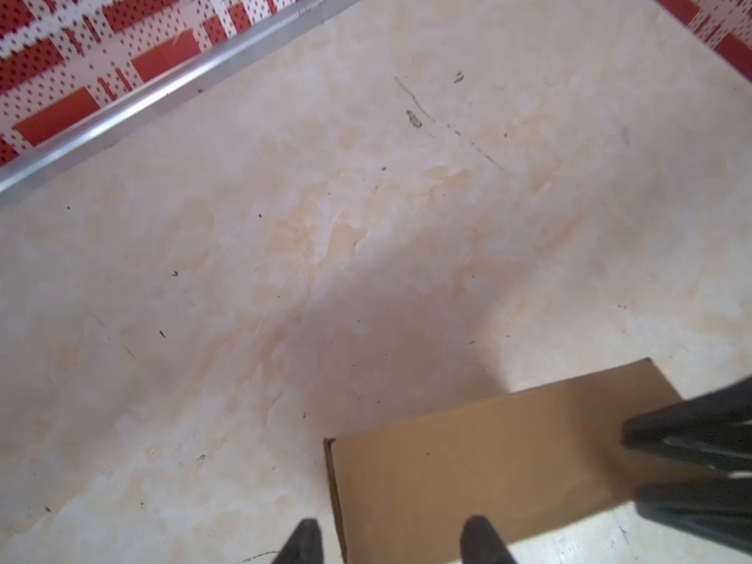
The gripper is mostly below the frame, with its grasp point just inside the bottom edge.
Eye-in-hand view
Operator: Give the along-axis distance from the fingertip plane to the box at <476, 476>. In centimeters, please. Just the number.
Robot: 4.0
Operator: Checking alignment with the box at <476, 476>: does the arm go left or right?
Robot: right
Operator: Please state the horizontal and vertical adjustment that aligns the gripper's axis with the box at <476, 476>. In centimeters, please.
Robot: 3.2 right / 2.2 down
